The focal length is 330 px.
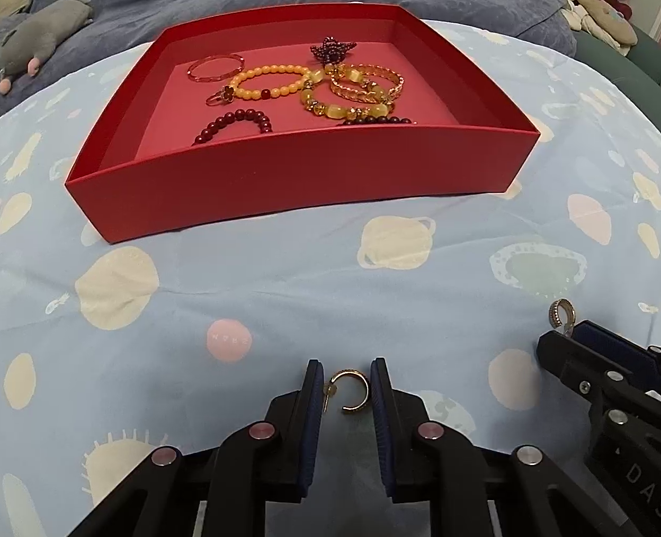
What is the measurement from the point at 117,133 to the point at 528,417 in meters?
0.273

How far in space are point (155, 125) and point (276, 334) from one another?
194 mm

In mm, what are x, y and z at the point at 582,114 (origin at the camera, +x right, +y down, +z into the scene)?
(286, -183, 260)

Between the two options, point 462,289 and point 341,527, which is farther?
point 462,289

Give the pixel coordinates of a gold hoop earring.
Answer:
(349, 391)

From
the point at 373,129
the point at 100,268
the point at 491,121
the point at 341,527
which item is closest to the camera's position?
the point at 341,527

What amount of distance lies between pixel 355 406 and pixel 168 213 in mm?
124

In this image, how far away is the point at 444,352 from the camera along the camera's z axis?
13.1 centimetres

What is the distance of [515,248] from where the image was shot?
159 mm

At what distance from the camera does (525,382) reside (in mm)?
123

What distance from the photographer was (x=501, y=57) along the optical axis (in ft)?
1.037

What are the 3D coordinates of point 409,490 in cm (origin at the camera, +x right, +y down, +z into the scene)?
(1.8, 5.1, 6.1)

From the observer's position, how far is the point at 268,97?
0.729 ft

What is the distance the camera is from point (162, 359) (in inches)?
4.93

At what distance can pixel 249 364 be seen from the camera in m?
0.126

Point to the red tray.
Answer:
[291, 178]

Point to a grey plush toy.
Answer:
(43, 29)

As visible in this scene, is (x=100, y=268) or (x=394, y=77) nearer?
(x=100, y=268)

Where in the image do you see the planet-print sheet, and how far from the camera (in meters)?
(291, 301), 0.141 meters

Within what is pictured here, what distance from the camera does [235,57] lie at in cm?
26.4

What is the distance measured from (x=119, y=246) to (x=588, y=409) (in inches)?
10.33
